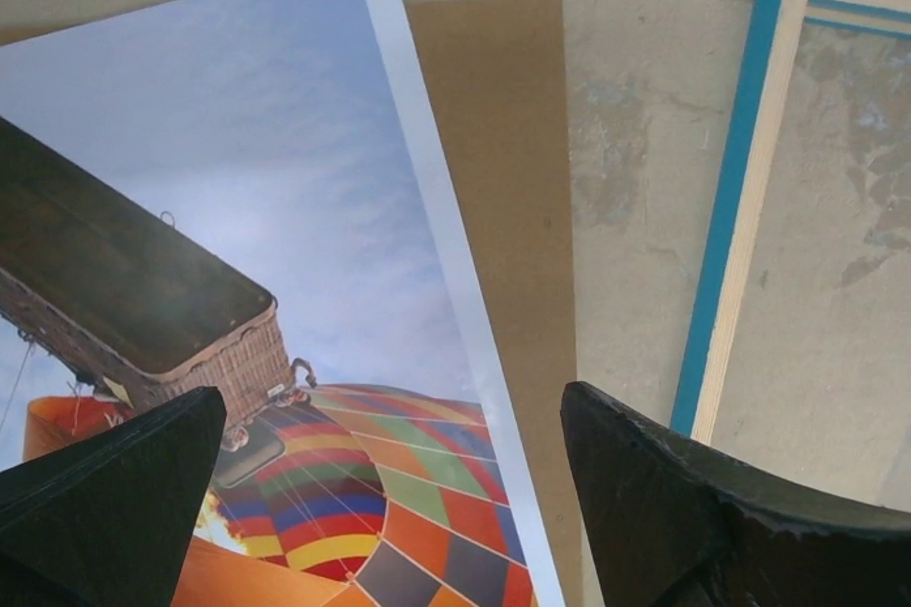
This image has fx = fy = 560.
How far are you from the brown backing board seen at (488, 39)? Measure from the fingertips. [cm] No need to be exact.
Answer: Roughly 20 cm
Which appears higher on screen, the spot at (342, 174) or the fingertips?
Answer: The spot at (342, 174)
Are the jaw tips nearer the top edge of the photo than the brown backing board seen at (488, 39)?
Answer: No
